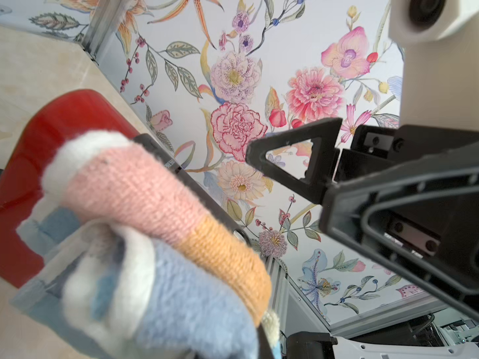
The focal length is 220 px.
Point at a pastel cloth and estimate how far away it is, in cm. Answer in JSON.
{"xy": [104, 178], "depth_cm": 5.2}
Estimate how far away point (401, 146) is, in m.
0.13
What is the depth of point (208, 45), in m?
0.53
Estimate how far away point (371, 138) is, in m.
0.16
